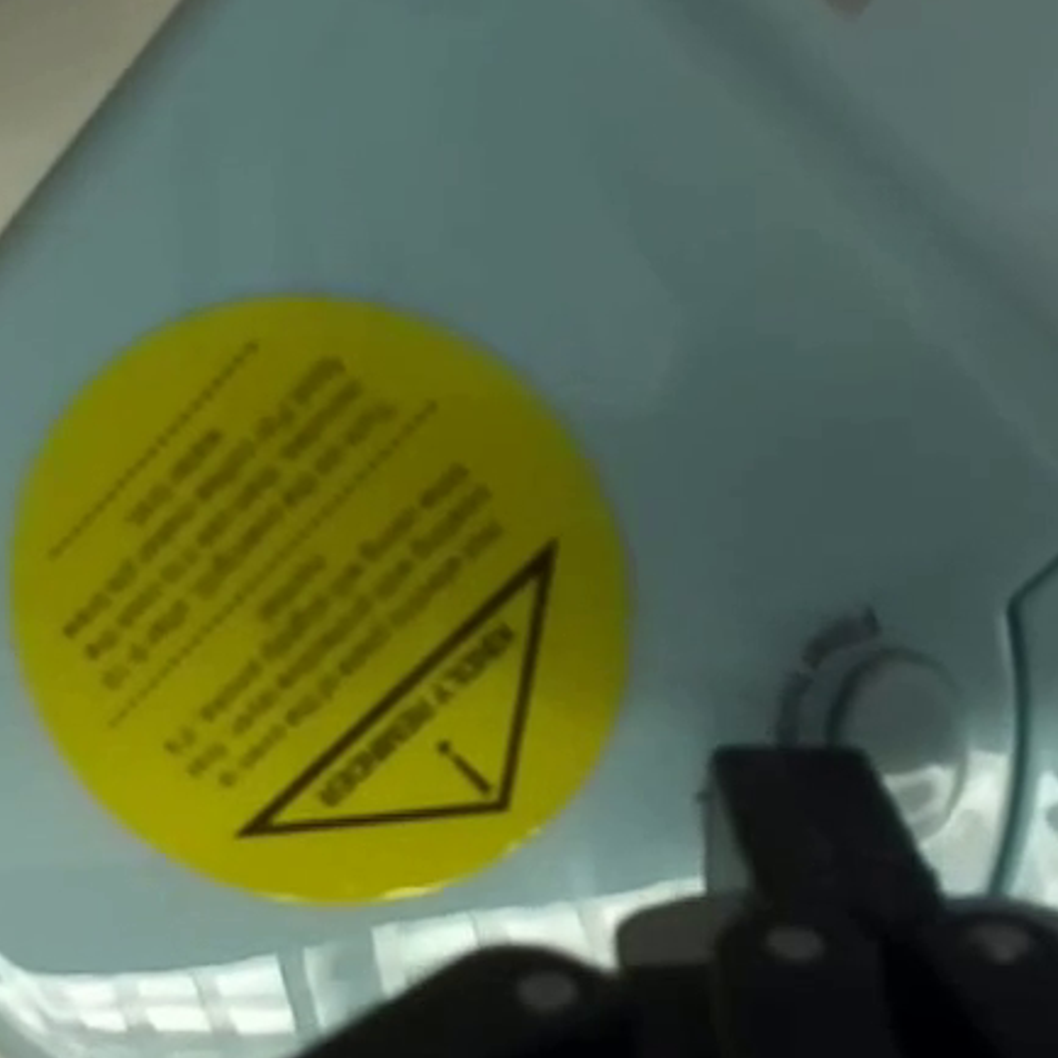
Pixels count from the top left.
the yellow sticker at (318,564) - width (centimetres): 6.4
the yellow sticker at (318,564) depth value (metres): 0.181
